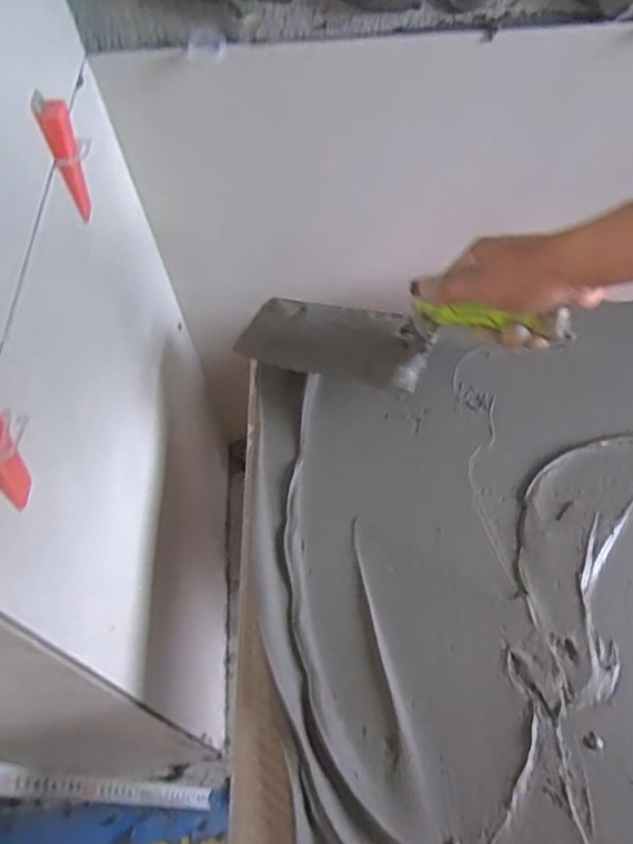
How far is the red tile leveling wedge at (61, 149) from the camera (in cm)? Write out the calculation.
Edge pixels: (35, 92), (89, 219)
True span ≈ 9.6 cm
Span in pixels = √((89 - 35)² + (219 - 92)²) = 138 px
Focal length ≈ 620 px
Depth = focal length × true span / span in pixels = 620 × 9.6 / 138 = 43.1 cm
